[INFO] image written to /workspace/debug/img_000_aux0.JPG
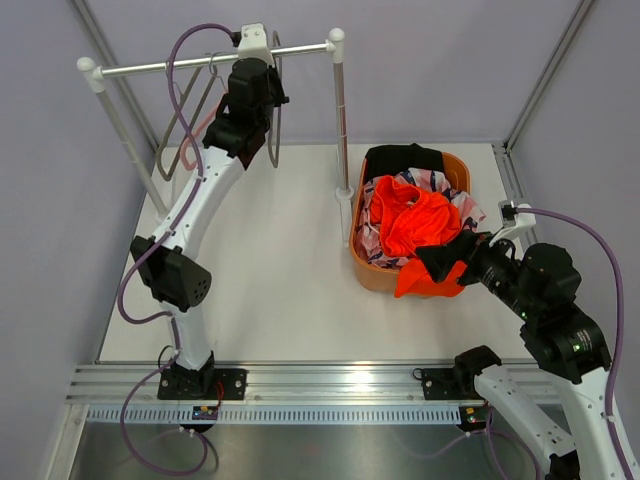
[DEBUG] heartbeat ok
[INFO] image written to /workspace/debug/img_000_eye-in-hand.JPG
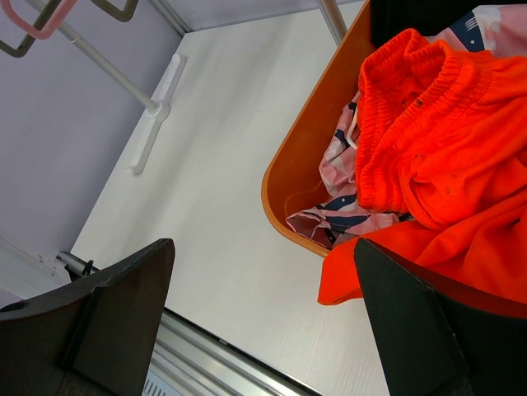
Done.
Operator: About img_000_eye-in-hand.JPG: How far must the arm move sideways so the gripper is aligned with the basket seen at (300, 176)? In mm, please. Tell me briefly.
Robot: For the basket seen at (300, 176): 46 millimetres to the right.
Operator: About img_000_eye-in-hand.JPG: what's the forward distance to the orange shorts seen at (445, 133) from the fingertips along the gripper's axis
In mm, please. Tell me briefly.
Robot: 168 millimetres forward.
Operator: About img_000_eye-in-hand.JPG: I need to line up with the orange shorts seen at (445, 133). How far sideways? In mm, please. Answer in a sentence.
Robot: My estimate is 175 millimetres to the right.
